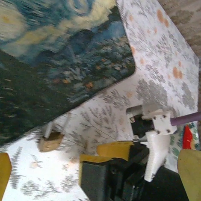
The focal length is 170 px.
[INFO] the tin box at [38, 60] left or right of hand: left
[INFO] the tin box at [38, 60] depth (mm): 144
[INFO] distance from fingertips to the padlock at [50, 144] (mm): 133
